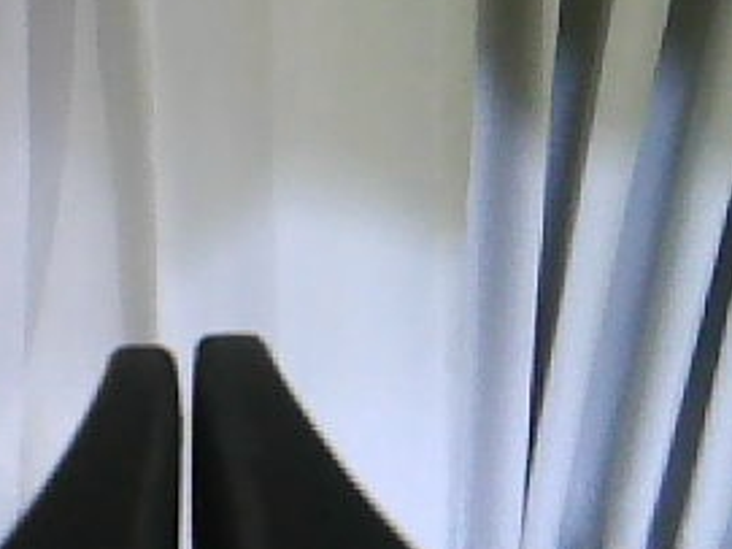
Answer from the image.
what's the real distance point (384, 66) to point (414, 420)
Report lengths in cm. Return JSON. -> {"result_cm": 27.8}
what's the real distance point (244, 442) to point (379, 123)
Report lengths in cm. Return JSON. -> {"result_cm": 85.6}
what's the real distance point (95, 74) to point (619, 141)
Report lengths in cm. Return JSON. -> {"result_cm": 43.2}
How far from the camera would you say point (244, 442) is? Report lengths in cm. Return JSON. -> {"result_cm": 10.1}
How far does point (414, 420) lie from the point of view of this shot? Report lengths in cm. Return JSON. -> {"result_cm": 104.8}
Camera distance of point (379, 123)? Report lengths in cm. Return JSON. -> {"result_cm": 94.9}
